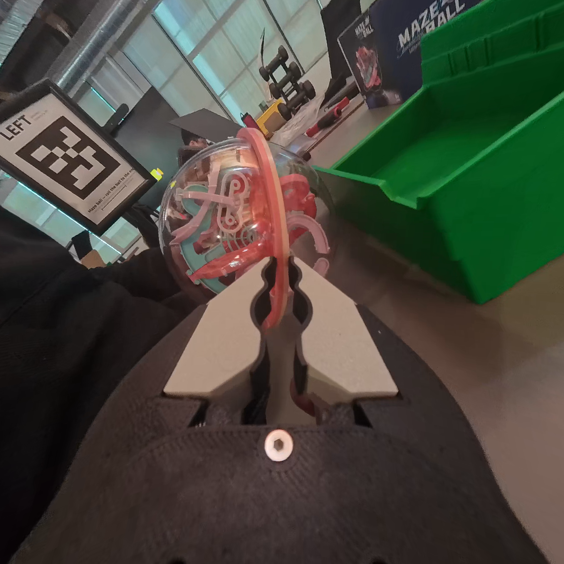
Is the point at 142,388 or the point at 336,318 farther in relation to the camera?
the point at 336,318

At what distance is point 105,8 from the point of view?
3.027 metres

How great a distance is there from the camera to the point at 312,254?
0.562 feet

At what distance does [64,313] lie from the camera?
0.220m

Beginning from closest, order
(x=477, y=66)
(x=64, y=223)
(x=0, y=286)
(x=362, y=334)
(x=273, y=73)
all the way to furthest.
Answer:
(x=362, y=334)
(x=0, y=286)
(x=477, y=66)
(x=273, y=73)
(x=64, y=223)

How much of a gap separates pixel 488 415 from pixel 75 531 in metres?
0.162

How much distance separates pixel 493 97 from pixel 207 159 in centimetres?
31.3

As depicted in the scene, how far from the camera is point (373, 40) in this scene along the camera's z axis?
0.435m

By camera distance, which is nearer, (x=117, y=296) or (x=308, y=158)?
(x=117, y=296)

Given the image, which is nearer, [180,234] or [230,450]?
[230,450]

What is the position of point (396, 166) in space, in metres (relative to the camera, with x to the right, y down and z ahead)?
(0.161, -0.162, 0.333)

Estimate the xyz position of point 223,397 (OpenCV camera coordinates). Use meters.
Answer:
(-0.016, 0.031, 0.064)

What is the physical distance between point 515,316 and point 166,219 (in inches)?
9.12

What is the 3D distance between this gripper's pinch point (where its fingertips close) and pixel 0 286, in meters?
0.235

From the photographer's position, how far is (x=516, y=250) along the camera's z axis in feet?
0.424

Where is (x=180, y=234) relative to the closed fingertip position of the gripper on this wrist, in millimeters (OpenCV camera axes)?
(-71, -18, 11)

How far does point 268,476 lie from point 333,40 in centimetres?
204.8

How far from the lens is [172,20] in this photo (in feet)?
12.315

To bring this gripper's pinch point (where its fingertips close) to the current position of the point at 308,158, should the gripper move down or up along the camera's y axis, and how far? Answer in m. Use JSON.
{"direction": "up", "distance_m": 0.334}

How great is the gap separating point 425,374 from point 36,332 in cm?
27.2

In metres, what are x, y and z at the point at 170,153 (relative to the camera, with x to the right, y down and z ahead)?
(-1.570, -1.810, 3.325)

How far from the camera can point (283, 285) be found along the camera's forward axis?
0.143m

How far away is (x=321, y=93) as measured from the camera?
77.8 cm

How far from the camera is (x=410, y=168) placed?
307mm

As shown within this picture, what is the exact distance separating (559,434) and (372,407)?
0.363 feet

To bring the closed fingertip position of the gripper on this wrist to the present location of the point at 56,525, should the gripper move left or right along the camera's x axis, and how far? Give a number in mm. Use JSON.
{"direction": "left", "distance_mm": 41}

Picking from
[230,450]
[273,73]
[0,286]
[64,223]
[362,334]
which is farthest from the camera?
[64,223]
